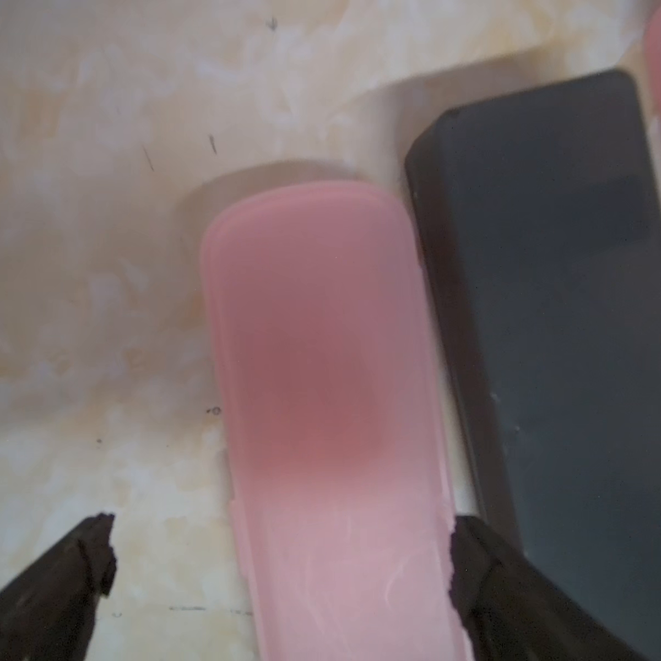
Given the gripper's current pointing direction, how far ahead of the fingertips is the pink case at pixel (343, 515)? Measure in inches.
1.4
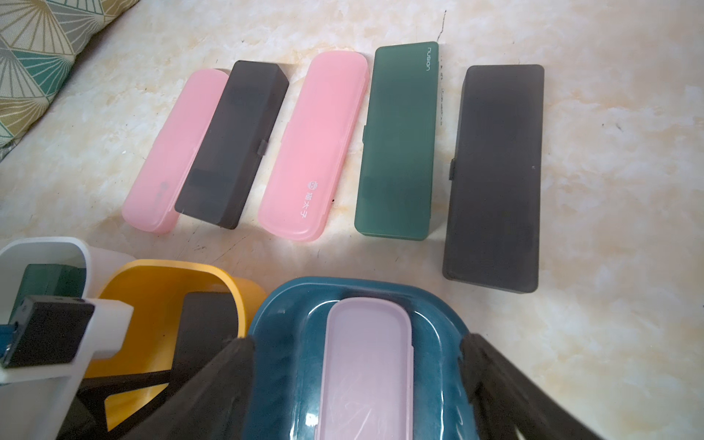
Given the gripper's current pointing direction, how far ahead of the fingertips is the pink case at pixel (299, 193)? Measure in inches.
7.5
